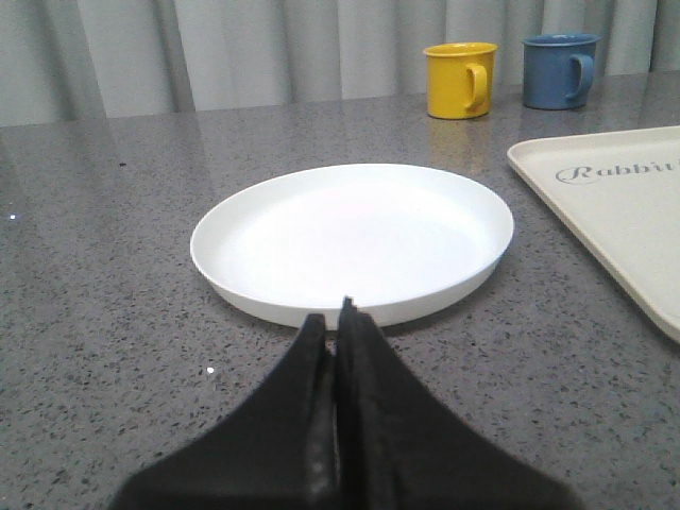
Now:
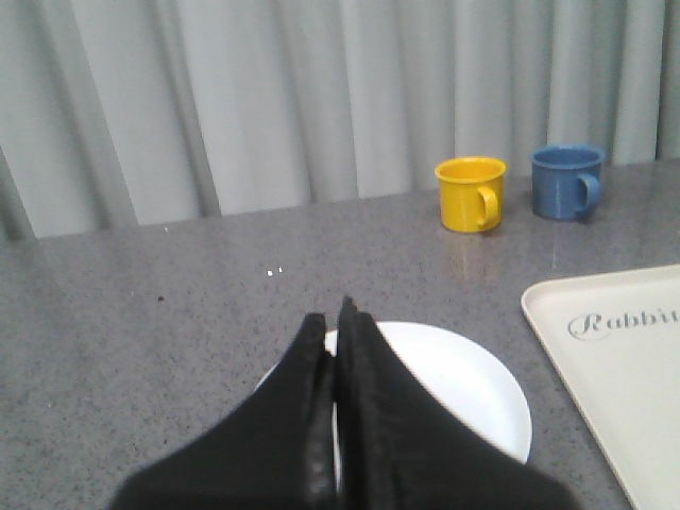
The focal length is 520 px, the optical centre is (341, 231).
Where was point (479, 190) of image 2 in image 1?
[468, 66]
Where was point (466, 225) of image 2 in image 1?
[453, 109]
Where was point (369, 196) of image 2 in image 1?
[352, 98]
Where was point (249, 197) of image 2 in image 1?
[225, 91]
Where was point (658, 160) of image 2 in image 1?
[652, 72]
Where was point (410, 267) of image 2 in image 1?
[392, 142]
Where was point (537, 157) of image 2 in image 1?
[530, 41]
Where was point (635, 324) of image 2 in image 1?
[627, 172]
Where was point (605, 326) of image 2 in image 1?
[595, 174]
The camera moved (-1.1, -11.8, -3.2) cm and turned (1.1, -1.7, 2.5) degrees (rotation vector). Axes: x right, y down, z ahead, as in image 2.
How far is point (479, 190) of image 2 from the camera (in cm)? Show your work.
Match in image 1: (468, 66)
Lens distortion: small
With the camera's turn undone = (468, 66) rotated by (-1.1, 1.7, -2.5) degrees = (477, 70)
Parallax in y = 70 - 190 = -120 px
Pixels from centre = 70 - 231 = -161 px
Depth = (focal length * move down - pixels from centre * move ahead) / parallax = (520 * (-11.8) - (-161) * (-3.2)) / (-120) = (-6136 - 515.2) / (-120) = -6651.2 / (-120) = 55.4 cm
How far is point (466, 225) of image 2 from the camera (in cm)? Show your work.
Match in image 1: (453, 109)
Lens distortion: small
With the camera's turn undone = (453, 109) rotated by (-1.1, 1.7, -2.5) degrees = (463, 114)
Parallax in y = 114 - 225 = -111 px
Pixels from centre = 114 - 231 = -117 px
Depth = (focal length * move down - pixels from centre * move ahead) / parallax = (520 * (-11.8) - (-117) * (-3.2)) / (-111) = (-6136 - 374.4) / (-111) = -6510.4 / (-111) = 58.7 cm
